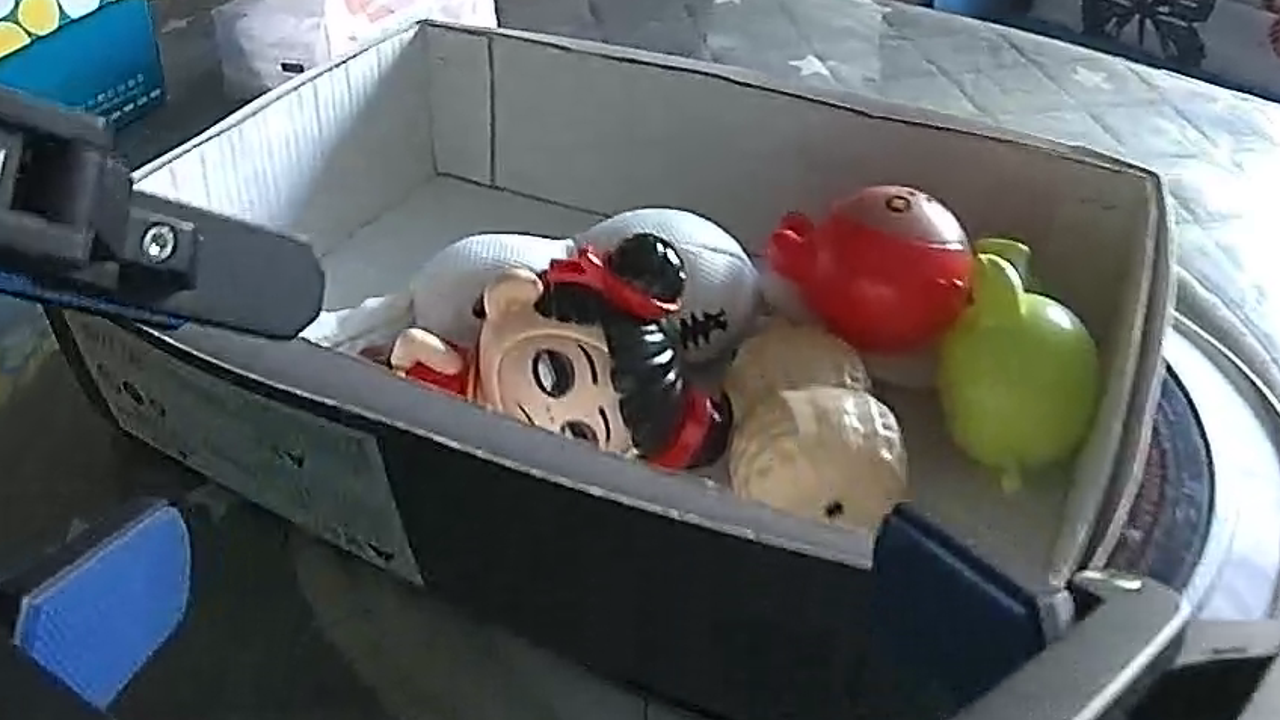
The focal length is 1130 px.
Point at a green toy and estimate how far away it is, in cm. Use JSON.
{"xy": [1021, 364], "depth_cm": 27.5}
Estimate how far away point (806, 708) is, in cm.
21.6
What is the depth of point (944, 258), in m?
0.295
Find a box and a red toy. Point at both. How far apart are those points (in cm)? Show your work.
Box: pixel (735, 609), depth ≈ 20.9 cm
Red toy: pixel (886, 267), depth ≈ 29.9 cm
Gap in the image plane ≈ 8.7 cm
Depth gap = 29.9 − 20.9 = 9.0 cm
Total distance = √(gap in the image plane² + depth gap²) = √(8.7² + 9.0²) = 12.5 cm
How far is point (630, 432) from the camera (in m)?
0.267
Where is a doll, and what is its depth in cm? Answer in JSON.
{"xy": [575, 350], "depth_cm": 26.6}
